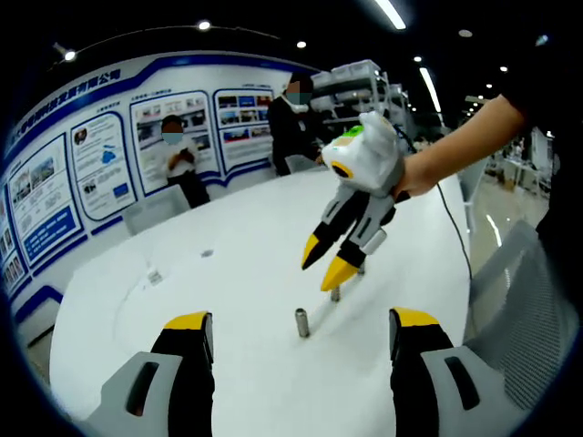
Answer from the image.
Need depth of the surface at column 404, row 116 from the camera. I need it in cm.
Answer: 260.9 cm
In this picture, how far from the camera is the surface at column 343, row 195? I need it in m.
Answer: 0.245 m
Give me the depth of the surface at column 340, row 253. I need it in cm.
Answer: 21.4 cm
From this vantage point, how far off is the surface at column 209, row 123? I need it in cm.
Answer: 188.8 cm
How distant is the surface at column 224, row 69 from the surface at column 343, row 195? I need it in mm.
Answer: 2641 mm
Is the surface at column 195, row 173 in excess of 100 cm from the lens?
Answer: yes
